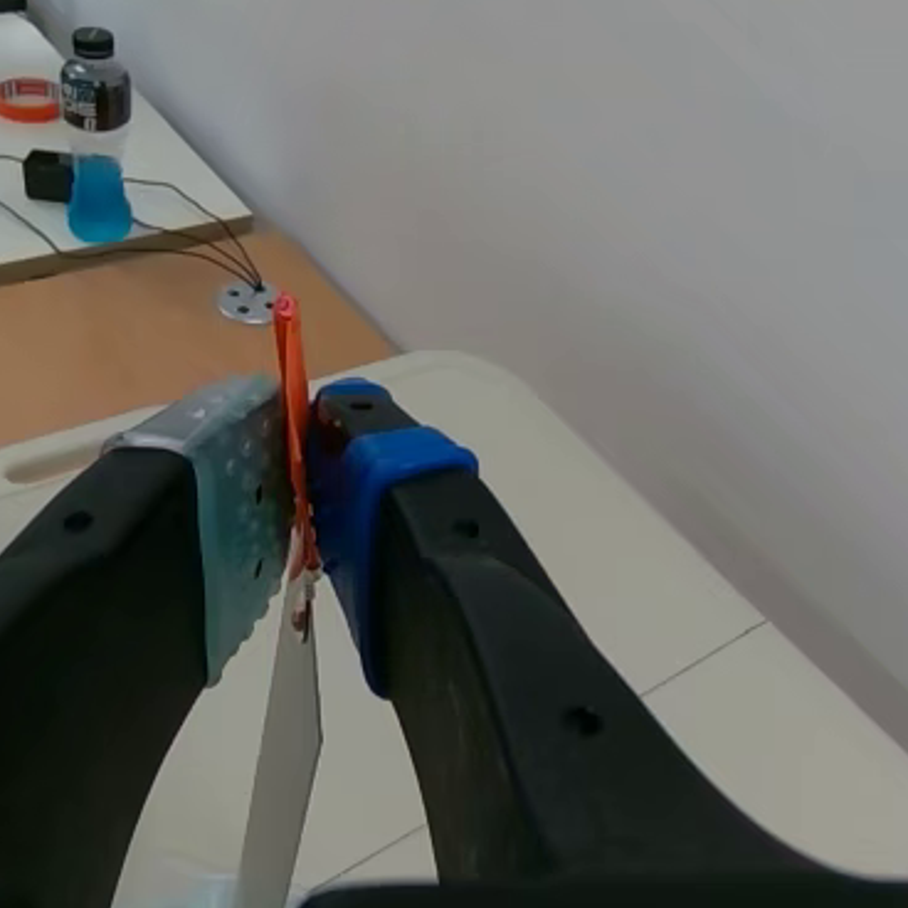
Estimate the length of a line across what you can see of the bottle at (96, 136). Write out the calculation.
Physical size ≈ 22.3 cm
Edges: (95, 28), (98, 242)
Size in the image = √((98 - 95)² + (242 - 28)²) = 214 px
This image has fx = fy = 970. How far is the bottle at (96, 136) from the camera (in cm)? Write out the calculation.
Distance from the camera = focal length × physical size / size in the image = 970 × 22.3 / 214 = 101.1 cm
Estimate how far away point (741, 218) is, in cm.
64.2
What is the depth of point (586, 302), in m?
0.777
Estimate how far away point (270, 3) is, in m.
1.026
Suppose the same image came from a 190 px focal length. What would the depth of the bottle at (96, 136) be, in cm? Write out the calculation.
Distance from the camera = focal length × physical size / size in the image = 190 × 22.3 / 214 = 19.8 cm
